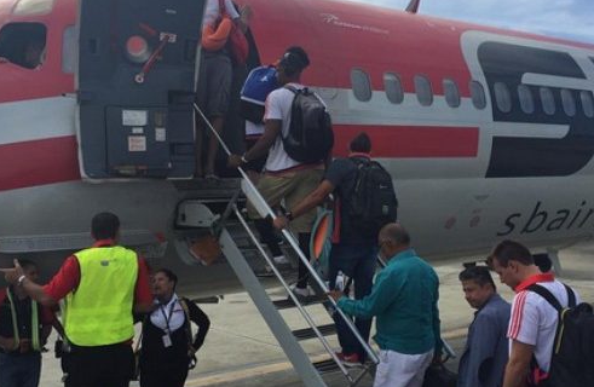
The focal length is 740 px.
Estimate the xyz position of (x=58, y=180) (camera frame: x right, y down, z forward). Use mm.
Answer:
(-1870, -99, 5792)

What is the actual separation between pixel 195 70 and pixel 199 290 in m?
2.41

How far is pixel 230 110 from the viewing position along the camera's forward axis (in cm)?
685

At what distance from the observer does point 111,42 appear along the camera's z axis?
5910 mm

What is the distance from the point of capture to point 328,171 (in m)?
5.82

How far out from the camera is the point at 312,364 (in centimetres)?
551

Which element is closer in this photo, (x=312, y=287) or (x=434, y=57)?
(x=312, y=287)

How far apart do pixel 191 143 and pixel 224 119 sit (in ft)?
2.14

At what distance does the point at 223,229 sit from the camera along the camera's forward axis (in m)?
6.12

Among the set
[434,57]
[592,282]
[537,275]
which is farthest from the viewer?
[592,282]

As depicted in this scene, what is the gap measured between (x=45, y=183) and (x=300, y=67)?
2.25 metres

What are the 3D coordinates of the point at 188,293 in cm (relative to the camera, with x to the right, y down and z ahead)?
(-110, 101, 744)

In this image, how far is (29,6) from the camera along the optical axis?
6.38 m

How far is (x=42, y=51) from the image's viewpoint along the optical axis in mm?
6131

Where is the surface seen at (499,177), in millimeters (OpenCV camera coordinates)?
(2397, -193, 8770)

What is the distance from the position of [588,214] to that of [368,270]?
220 inches

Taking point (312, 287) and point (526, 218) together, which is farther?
point (526, 218)

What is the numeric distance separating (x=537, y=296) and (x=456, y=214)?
4156mm

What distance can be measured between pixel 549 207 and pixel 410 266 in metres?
5.12

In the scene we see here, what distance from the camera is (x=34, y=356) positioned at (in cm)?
602

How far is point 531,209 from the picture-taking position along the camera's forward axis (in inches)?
363

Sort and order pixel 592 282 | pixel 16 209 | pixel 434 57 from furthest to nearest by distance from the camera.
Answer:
pixel 592 282
pixel 434 57
pixel 16 209

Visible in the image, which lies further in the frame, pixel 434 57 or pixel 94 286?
pixel 434 57
